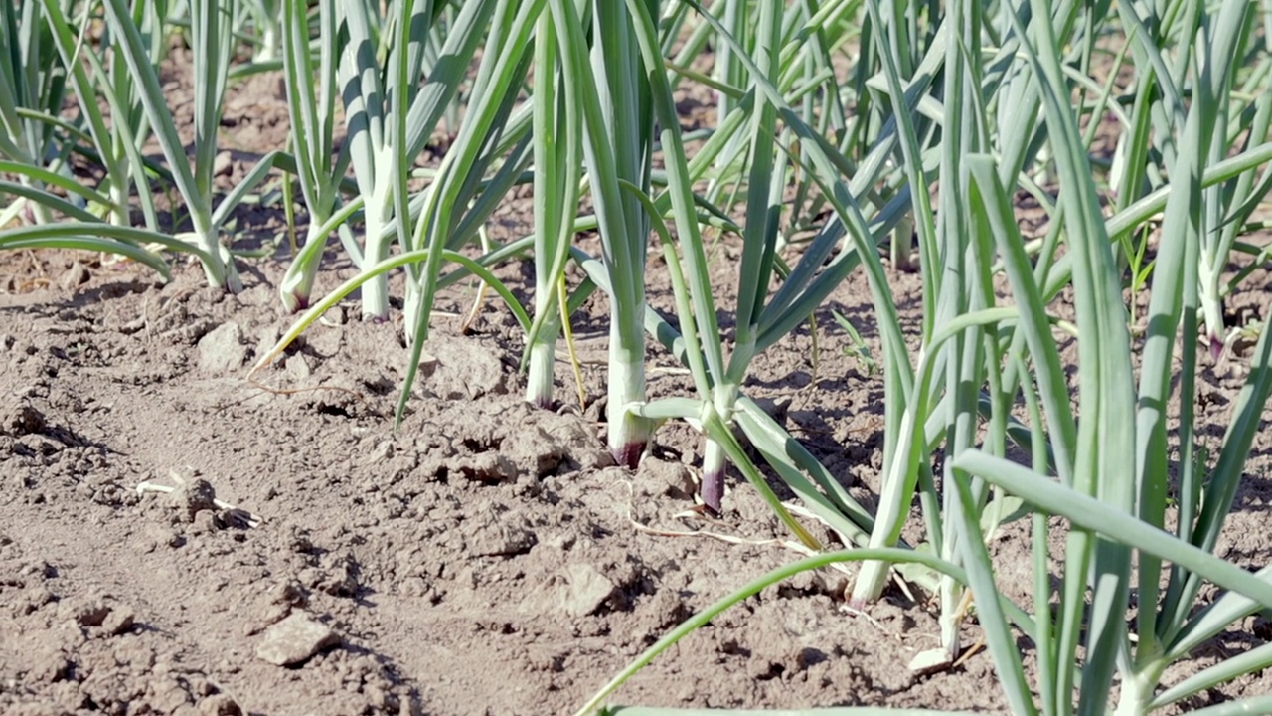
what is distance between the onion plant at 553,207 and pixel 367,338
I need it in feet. 0.9 feet
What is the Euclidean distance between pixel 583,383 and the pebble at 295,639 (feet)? 1.4 feet
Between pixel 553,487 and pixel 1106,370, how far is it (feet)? 1.6 feet
